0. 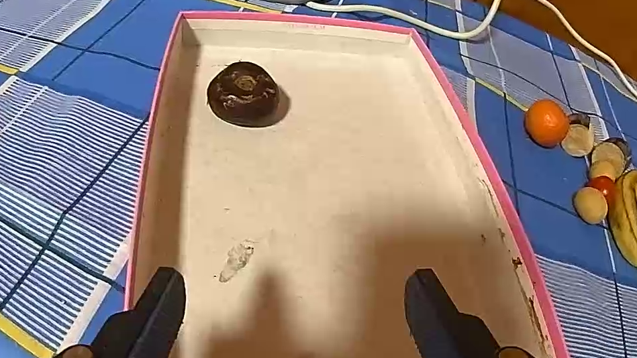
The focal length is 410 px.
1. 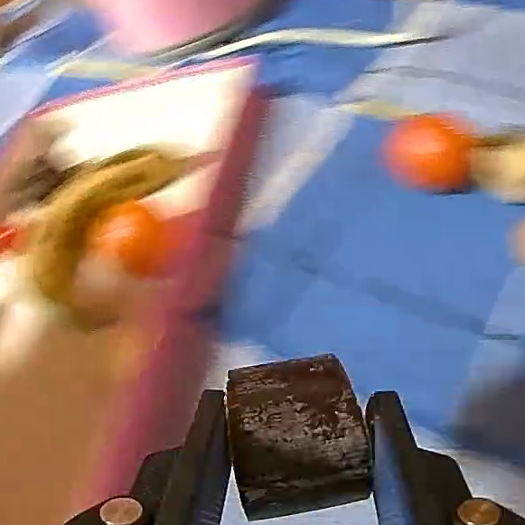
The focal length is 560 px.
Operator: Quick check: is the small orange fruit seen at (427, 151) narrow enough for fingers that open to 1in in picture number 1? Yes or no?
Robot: no
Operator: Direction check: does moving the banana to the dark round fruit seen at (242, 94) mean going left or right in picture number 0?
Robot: left
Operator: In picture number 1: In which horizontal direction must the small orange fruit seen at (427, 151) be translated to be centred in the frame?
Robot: left
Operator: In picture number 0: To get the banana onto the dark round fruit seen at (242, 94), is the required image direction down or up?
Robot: up
